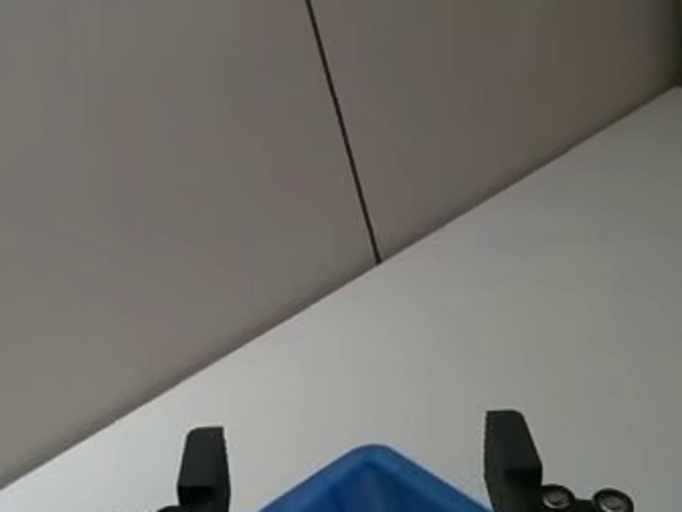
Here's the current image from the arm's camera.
**In this picture, how far from the camera is the surface at column 59, row 53?**
approximately 0.465 m

**What's the z-distance of the surface at column 296, row 438 from the camera?**
approximately 0.470 m

**Is the surface at column 391, row 1 or is the surface at column 660, row 5 the farther one from the camera?**
the surface at column 660, row 5

